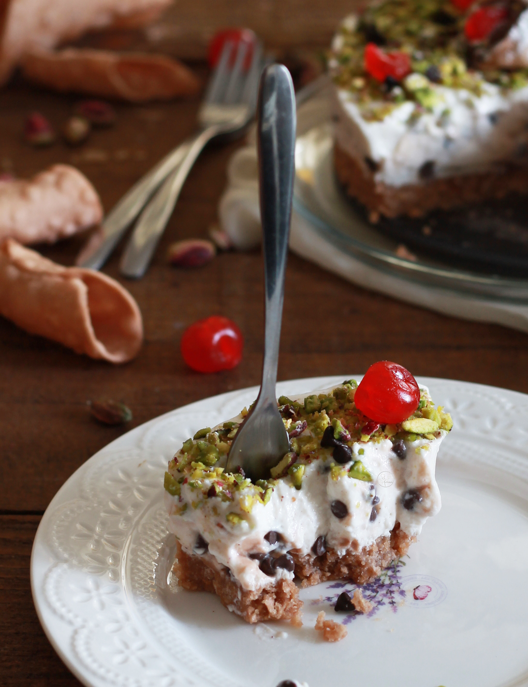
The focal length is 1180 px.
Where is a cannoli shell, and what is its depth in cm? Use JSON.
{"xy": [110, 74], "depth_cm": 60.5}
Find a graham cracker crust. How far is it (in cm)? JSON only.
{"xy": [286, 589], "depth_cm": 30.6}
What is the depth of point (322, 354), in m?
0.430
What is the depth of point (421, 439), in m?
0.315
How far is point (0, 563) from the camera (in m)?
0.337
